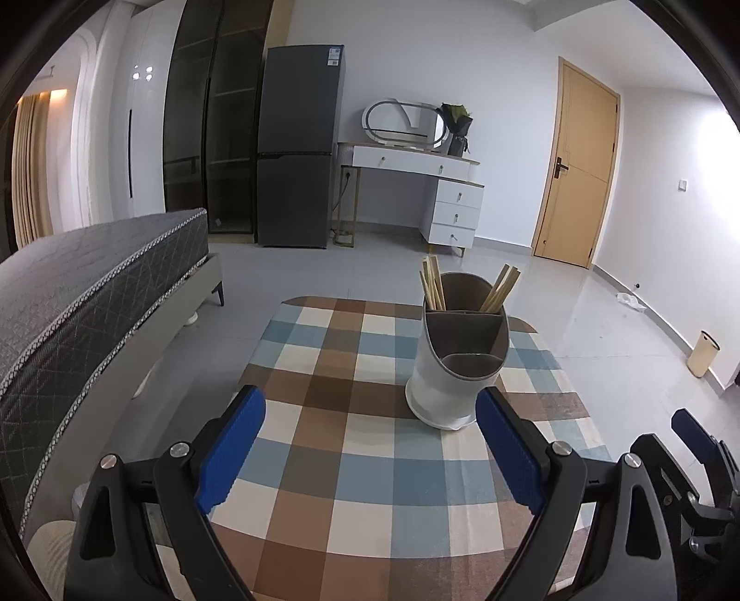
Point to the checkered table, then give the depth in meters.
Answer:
(351, 471), 0.291 meters

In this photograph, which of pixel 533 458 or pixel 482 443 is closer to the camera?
pixel 533 458

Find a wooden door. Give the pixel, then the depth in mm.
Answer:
[578, 167], 1928 mm

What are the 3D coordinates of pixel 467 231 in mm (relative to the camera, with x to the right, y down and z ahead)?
(696, -593, 1872)

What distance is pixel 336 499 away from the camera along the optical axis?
25.8 centimetres

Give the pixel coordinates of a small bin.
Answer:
(703,353)

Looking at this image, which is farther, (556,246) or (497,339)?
(556,246)

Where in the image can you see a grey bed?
(92, 296)

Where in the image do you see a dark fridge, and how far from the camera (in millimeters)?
(298, 152), 1485 millimeters

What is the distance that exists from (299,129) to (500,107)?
5.393 feet

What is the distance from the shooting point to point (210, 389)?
769 millimetres

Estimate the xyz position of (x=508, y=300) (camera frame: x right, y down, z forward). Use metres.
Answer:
(0.809, -0.085, 1.515)

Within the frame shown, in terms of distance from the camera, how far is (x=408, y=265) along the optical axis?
1780 millimetres

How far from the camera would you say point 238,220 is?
1.799 meters

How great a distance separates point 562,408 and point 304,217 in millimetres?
1724

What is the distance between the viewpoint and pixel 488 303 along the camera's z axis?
0.339 metres

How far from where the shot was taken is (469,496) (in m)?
0.266

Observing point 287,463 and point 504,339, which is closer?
point 287,463

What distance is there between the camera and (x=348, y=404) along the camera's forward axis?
1.243 feet

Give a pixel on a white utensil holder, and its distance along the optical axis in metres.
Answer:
(455, 365), 0.309 metres

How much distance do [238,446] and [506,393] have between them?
43.5 centimetres

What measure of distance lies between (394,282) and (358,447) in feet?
4.183

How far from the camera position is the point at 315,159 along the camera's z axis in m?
1.520
